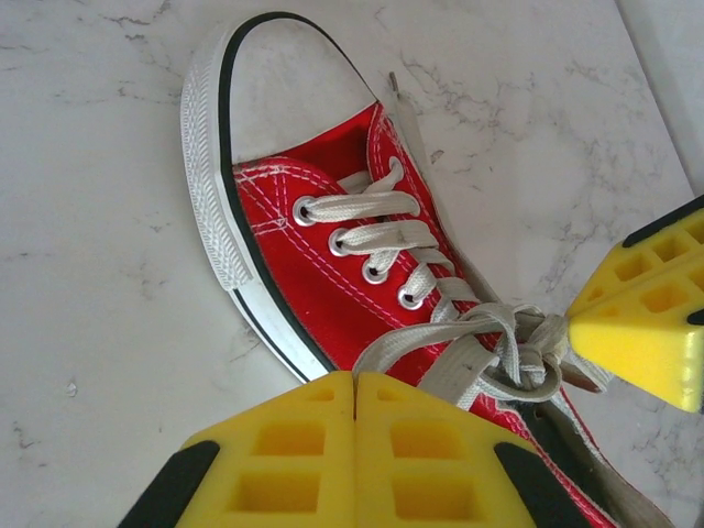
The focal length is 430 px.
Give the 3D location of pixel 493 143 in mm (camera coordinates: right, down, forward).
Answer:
(93, -77, 280)

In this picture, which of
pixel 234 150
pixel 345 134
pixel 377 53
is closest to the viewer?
pixel 234 150

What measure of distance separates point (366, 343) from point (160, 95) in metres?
0.120

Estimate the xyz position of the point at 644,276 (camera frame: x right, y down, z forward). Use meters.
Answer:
(0.094, 0.005, 0.136)

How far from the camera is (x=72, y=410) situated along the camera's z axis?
12.3 cm

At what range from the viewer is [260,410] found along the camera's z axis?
0.246ft

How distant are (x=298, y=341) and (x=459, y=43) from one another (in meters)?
0.241

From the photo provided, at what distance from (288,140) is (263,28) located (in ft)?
0.125

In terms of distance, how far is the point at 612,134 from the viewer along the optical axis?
1.310 feet

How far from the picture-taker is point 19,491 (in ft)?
0.370

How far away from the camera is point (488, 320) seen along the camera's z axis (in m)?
0.124

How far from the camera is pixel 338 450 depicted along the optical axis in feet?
0.207

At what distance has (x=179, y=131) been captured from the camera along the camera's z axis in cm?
16.2

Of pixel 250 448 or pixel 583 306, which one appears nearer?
pixel 250 448

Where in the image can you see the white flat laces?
(374, 235)

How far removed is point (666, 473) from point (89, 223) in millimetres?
390

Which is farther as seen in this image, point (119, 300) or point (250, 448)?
point (119, 300)

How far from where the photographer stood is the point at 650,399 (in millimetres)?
320
